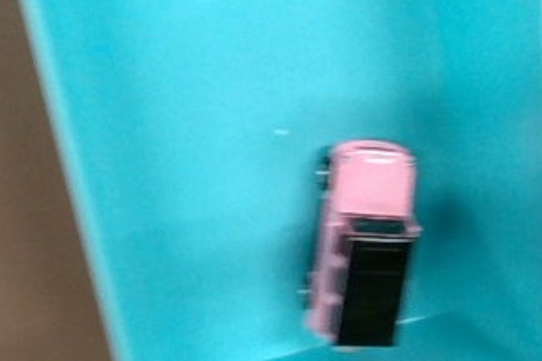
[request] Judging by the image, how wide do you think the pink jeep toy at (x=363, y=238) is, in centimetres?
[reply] About 5.6 centimetres.
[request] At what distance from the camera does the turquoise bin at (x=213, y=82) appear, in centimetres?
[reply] About 38.5 centimetres.
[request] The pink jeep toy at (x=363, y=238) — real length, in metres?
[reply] About 0.128 metres.
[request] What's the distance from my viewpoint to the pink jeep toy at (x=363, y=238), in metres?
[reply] About 0.377 metres.
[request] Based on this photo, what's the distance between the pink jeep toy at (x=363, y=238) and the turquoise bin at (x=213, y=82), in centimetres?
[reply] About 12.7 centimetres.
